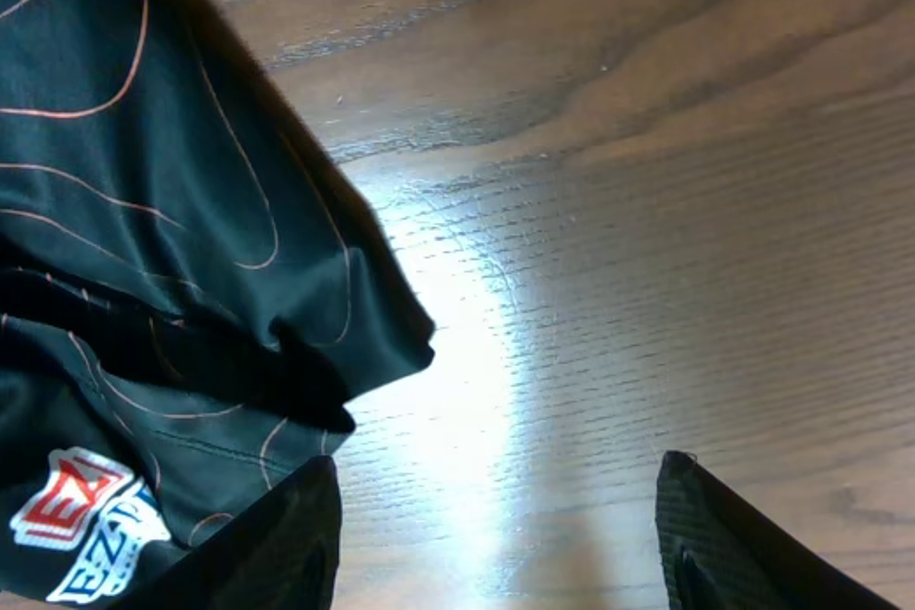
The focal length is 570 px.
Based on this wrist cam shot, is the black fabric near (178, 305) left of where the TCP is now? (yes/no) -> Yes
From the fingertips, how far forward (along the gripper axis) is the black fabric near (178, 305)? Tell me briefly. -> Approximately 9.5 cm.
